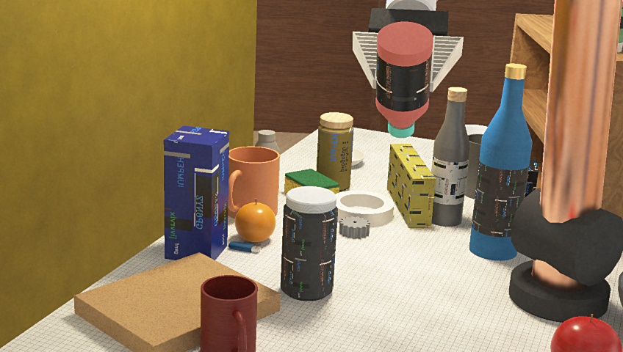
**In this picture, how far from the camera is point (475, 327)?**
1.21 metres

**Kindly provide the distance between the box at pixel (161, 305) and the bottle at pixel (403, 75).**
0.45 metres

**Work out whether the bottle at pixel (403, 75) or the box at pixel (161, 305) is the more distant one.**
The box

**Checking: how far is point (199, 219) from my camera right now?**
1.32 metres

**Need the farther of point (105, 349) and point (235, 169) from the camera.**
Point (235, 169)

